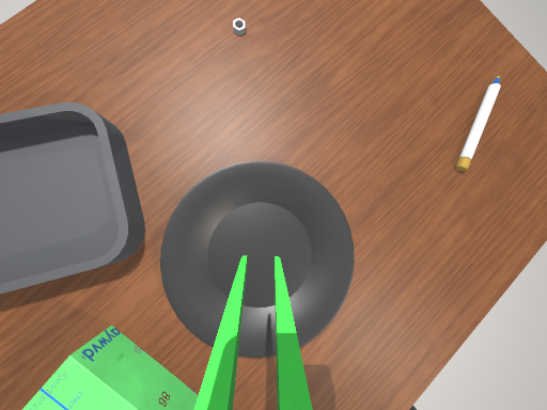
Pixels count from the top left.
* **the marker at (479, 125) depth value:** 25.8 cm
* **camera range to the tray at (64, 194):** 21.8 cm
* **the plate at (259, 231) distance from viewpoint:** 23.1 cm
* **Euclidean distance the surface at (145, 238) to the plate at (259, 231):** 11.1 cm
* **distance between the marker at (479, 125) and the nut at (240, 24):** 28.8 cm
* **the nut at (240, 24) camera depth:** 24.9 cm
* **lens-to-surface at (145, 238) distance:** 22.4 cm
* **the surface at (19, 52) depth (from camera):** 22.8 cm
